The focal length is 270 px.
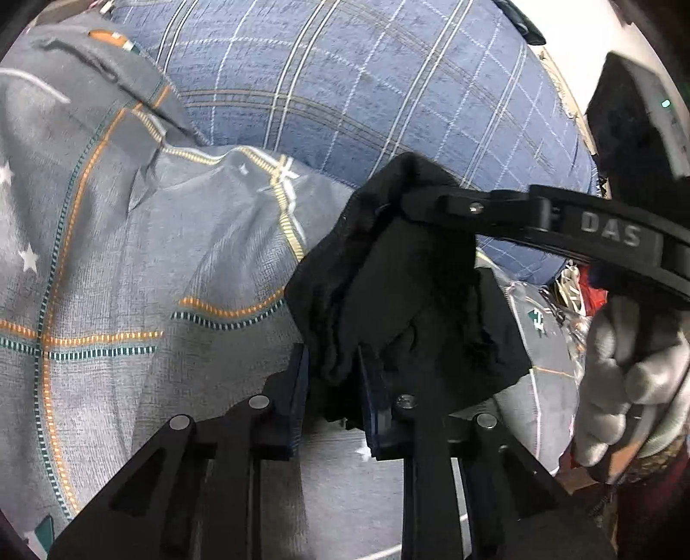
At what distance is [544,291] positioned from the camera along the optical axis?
0.537 m

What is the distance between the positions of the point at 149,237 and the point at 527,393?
0.442 m

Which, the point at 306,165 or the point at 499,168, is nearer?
the point at 306,165

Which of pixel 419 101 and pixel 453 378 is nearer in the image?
pixel 453 378

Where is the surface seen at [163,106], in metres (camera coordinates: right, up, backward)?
(-0.169, 0.174, -0.176)

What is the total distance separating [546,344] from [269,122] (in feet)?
1.839

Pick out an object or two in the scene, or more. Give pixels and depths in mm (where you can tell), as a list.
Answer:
- black pants [400,301]
- grey patterned bedsheet [129,258]: 145 mm
- large blue plaid pillow [367,95]: 271 mm

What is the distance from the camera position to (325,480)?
13.0 centimetres

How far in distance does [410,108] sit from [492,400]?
0.369m

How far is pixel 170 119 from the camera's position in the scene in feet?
0.615

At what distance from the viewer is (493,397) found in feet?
0.729

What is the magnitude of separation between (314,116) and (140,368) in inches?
12.22

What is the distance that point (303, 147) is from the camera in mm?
300

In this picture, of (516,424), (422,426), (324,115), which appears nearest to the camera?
(422,426)

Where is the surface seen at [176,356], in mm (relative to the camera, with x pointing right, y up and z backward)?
(-92, -42, -129)

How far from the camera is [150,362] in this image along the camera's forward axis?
12.0 cm

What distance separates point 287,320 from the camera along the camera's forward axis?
0.178 metres

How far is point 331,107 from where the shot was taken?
0.273m
